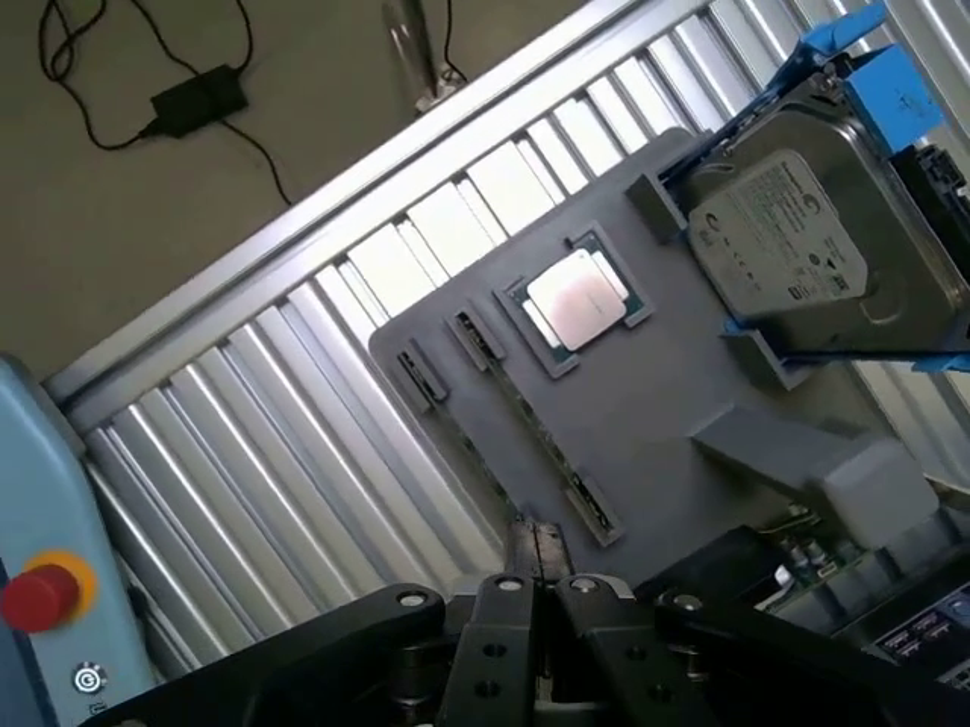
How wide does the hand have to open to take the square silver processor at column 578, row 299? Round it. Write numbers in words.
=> two inches
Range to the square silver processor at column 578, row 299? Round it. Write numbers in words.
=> twelve inches
